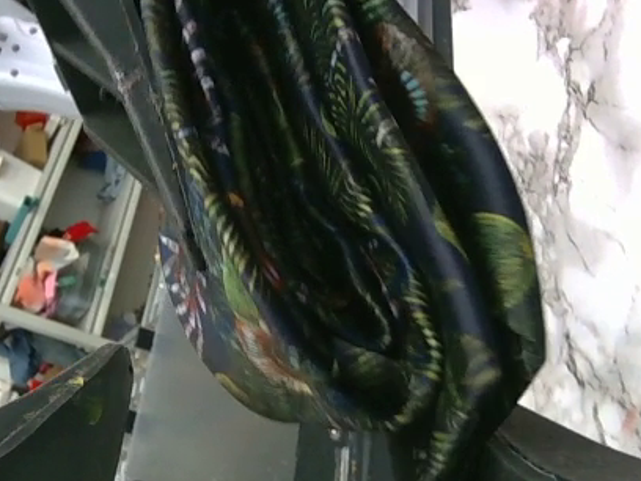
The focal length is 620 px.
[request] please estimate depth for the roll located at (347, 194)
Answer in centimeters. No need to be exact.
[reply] about 10 centimeters
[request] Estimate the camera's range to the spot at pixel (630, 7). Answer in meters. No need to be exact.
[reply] about 0.37 meters
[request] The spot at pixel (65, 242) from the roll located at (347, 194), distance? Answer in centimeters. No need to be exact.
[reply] about 214 centimeters
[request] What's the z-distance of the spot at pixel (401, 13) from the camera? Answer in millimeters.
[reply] about 98 millimeters
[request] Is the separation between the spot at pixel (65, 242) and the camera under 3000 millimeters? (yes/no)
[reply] yes
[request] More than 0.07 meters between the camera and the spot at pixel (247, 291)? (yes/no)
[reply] yes
